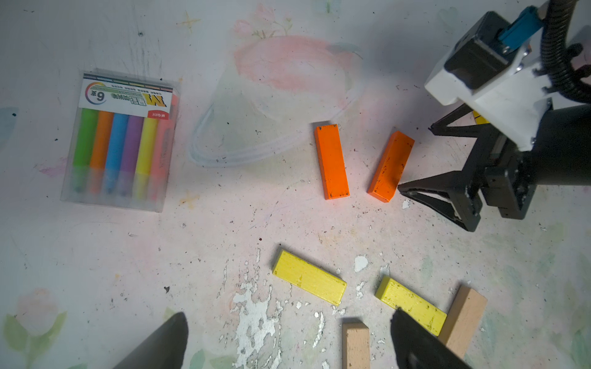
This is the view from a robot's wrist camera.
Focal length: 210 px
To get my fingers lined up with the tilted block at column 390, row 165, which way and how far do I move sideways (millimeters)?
right: 132 millimeters
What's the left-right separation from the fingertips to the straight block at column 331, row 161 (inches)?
right: 2.1 inches
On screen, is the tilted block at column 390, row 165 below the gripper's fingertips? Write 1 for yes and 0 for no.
0
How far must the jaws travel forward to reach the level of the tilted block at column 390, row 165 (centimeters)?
19.6 centimeters
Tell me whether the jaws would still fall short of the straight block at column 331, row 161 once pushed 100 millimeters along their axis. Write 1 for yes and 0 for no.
1
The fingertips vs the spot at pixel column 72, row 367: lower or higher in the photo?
higher
